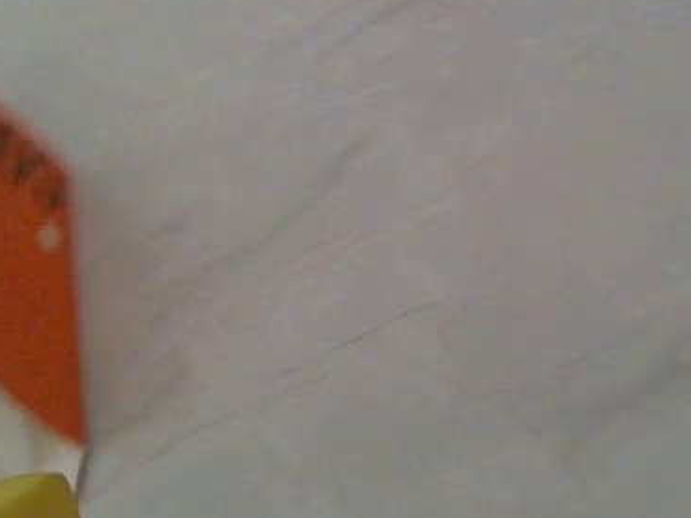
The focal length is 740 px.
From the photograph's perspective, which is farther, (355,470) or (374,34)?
(374,34)

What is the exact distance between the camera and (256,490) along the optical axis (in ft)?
0.70

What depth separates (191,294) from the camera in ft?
0.82

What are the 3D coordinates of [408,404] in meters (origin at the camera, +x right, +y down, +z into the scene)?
(0.018, 0.042, 0.212)

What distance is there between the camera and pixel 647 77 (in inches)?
9.37

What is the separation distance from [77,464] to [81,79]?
0.535 ft

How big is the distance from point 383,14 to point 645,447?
187 millimetres

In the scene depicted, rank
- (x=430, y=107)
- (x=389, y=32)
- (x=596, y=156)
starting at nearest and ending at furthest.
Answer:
1. (x=596, y=156)
2. (x=430, y=107)
3. (x=389, y=32)

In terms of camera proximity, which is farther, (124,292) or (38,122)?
(38,122)

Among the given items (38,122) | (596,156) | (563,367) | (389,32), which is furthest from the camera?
(38,122)

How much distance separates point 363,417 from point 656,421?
8.1 cm

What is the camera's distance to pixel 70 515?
97 mm

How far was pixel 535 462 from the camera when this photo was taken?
19.4 cm

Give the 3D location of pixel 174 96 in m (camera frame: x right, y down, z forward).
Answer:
(-0.066, -0.064, 0.296)

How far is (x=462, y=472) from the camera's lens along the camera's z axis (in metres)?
0.20

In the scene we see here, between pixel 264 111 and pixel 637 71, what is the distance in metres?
0.14

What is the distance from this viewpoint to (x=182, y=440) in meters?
0.23

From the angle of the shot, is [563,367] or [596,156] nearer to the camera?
[563,367]

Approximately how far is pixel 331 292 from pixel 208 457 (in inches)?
2.39

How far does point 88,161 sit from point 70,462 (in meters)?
0.12

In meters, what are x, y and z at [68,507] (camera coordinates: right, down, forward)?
(-0.034, 0.031, 0.097)

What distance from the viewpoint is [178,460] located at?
8.86 inches

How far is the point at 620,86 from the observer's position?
23.9 centimetres
